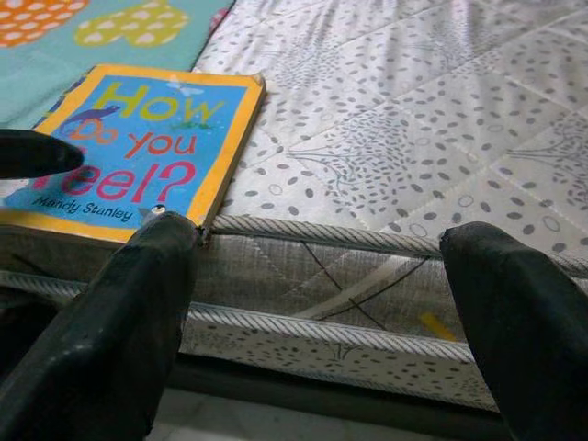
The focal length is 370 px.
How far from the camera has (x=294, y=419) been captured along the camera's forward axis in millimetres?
539

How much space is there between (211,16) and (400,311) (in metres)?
0.379

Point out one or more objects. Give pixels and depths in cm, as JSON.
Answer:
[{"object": "book", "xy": [148, 152], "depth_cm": 26.8}]

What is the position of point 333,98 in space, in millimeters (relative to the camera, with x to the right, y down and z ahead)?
(33, -100, 314)

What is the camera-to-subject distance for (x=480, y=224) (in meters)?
0.090

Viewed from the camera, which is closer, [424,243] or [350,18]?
[424,243]

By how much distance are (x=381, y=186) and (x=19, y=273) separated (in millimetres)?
275

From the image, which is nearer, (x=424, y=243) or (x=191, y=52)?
(x=424, y=243)

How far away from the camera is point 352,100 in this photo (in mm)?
311

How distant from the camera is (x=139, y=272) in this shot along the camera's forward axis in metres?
0.065

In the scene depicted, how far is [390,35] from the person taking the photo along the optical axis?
14.64 inches

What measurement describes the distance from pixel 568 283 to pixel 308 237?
6.66 inches

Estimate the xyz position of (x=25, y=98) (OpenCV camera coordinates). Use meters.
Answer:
(-0.230, -0.102, 0.320)

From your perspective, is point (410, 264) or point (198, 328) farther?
point (198, 328)

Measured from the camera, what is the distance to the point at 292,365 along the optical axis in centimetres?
33.6

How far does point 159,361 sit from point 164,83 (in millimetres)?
305

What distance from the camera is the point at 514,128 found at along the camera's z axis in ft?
0.914

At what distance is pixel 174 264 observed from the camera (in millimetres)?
78
